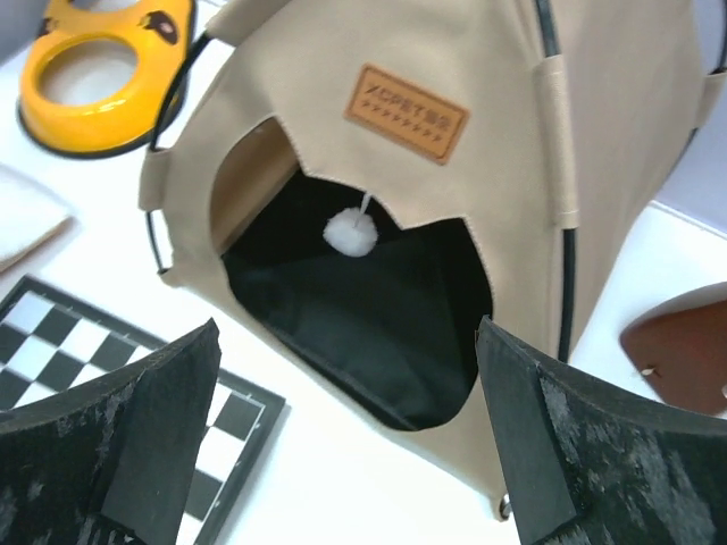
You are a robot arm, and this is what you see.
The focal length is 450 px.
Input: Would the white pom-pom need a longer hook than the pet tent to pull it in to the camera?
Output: Yes
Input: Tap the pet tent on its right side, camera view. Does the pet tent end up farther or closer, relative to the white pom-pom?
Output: Closer
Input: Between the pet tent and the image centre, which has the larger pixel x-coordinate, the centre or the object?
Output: The object
